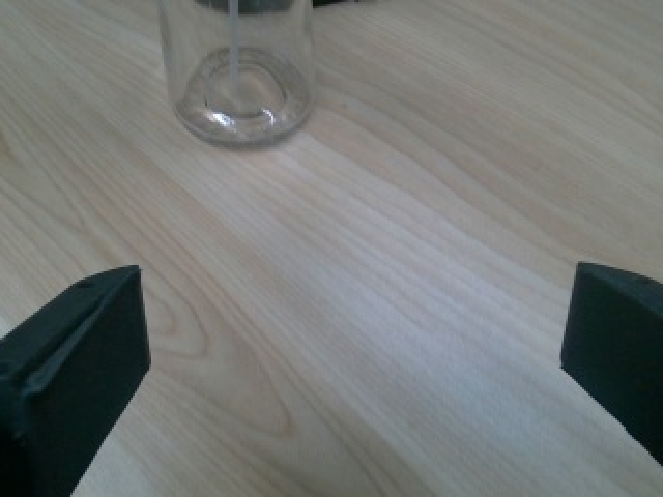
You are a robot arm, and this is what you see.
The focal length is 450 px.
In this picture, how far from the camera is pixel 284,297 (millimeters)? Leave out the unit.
160
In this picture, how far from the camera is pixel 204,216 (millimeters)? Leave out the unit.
172
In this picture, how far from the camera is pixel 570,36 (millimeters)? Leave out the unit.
252
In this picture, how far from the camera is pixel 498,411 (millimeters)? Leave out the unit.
149
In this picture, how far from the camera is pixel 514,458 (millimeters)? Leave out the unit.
143
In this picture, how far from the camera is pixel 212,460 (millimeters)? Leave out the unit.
132
